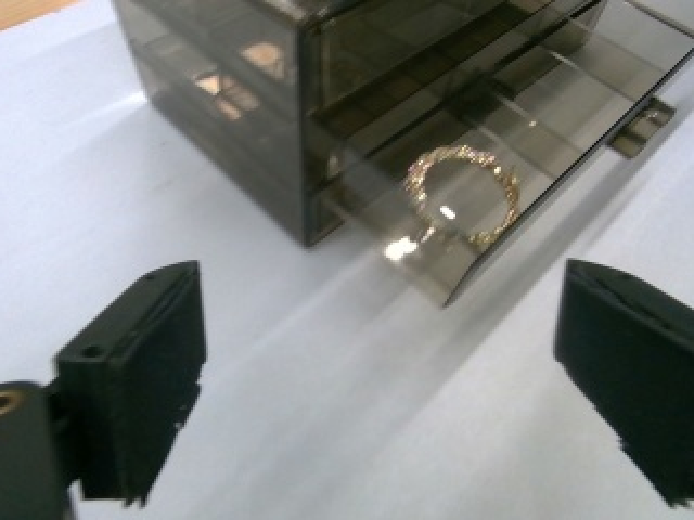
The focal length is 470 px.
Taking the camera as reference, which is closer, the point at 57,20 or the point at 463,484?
the point at 463,484

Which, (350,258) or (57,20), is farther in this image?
(57,20)

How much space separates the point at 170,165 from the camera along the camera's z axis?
0.230 meters

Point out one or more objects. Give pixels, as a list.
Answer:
- gold bracelet [460, 196]

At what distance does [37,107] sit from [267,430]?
21.6 centimetres

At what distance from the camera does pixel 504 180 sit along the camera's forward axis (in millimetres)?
192

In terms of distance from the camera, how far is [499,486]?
0.161m

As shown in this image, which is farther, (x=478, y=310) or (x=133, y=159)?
(x=133, y=159)

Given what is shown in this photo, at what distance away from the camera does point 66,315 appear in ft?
0.606

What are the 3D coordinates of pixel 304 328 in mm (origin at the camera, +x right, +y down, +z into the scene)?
(-17, 27, 188)

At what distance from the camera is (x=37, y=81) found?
0.850ft

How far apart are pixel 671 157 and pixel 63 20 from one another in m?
0.367

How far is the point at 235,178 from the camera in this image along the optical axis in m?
0.221

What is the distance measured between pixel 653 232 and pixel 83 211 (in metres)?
0.266

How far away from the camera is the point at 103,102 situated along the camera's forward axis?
252mm

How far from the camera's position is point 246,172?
204 mm

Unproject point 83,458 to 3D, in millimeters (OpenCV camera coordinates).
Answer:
(-36, 27, 63)

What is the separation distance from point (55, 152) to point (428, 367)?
208 mm
